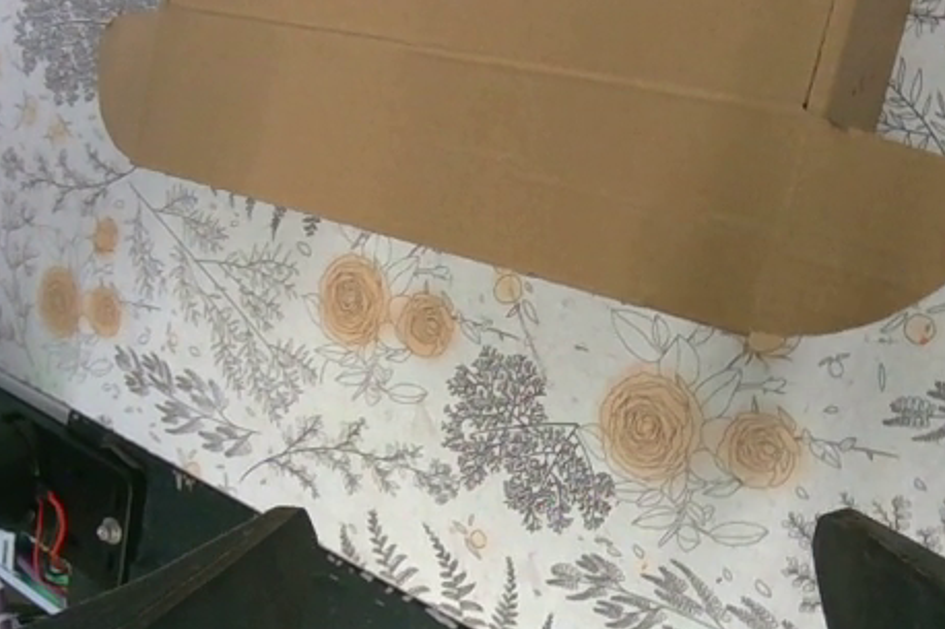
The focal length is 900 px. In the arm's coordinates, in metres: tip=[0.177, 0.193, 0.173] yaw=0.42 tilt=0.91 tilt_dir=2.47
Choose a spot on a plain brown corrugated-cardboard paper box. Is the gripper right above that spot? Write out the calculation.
Plain brown corrugated-cardboard paper box: pixel (556, 93)
Going straight down, the gripper lands at: (824, 425)
Gap right in the picture ≈ -0.062 m
Gap up in the picture ≈ 0.099 m
Picture right, in the arm's axes = (cos(yaw), sin(yaw)) = (cos(0.42), sin(0.42)) = (0.913, 0.408)
Picture up, in the arm's axes = (-sin(yaw), cos(yaw)) = (-0.408, 0.913)
Move = gap right × picture right + gap up × picture up = -0.062 × (0.913, 0.408) + 0.099 × (-0.408, 0.913) = (-0.097, 0.065) m
New position = tip + move = (0.177, 0.193) + (-0.097, 0.065) = (0.080, 0.258) m
Distance to move = √((-0.097)² + 0.065²) = 0.117 m
Lined up (within 0.02 m)? 0.117 ≥ 0.02, so no
